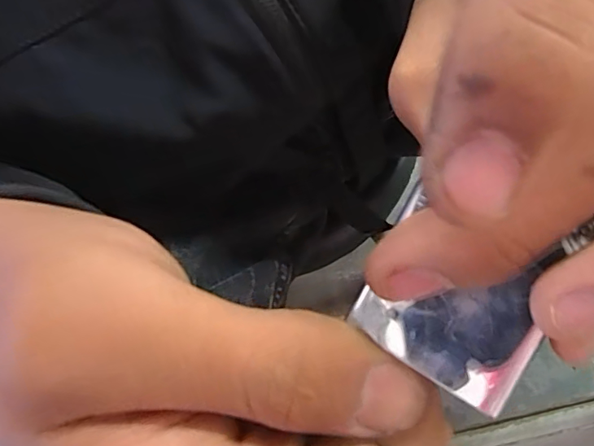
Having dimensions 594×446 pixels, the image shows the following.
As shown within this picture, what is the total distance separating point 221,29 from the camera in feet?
0.654

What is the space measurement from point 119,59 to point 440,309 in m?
0.154

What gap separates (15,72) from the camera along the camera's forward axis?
0.184 meters

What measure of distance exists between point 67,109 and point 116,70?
0.021 meters

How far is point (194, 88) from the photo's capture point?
0.204m

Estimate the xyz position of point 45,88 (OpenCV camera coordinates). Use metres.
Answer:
(-0.078, -0.043, 0.188)

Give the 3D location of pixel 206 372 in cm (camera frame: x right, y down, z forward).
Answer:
(-1.4, 2.4, 8.4)

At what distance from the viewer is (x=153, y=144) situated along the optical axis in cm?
20.5

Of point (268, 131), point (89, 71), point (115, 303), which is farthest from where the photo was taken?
point (268, 131)

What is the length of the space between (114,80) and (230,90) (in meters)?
0.039

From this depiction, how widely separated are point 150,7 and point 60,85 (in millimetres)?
40

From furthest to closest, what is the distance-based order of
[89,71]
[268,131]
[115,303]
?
[268,131], [89,71], [115,303]

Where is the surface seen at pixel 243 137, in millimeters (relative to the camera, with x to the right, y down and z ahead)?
(-19, -35, 220)

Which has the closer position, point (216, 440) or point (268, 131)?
point (216, 440)

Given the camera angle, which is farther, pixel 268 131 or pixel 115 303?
pixel 268 131

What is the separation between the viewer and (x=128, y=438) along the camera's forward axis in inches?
3.42

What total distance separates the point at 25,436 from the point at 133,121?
13.5 cm

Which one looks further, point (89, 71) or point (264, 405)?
point (89, 71)

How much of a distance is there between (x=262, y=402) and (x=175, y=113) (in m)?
0.144

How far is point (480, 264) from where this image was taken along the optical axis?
0.076m

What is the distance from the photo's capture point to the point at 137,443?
8.7cm

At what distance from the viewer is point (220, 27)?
199mm

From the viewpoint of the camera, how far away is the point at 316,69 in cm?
21.5
